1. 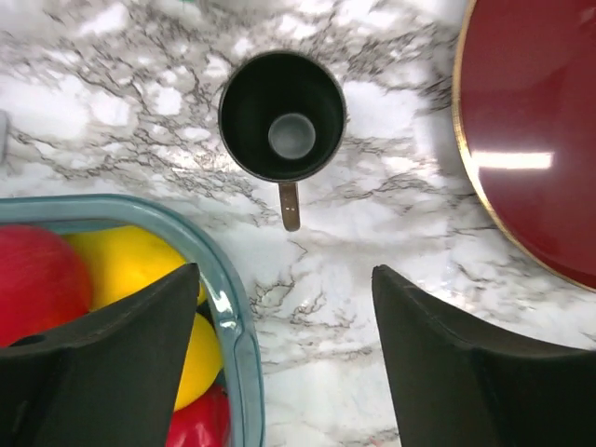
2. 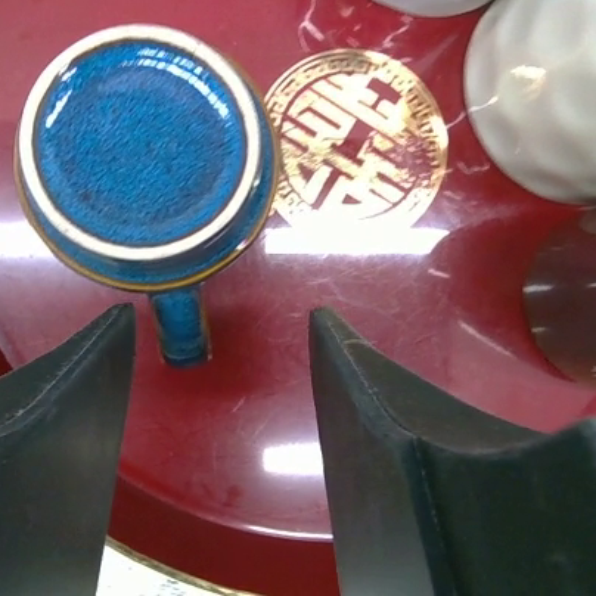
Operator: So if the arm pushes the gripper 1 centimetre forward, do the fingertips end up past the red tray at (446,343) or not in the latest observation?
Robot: no
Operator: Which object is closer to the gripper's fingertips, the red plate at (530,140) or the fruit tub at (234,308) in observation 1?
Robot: the fruit tub
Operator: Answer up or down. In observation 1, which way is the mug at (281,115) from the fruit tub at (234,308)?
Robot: up
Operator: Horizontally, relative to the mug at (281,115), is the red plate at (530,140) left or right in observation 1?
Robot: right
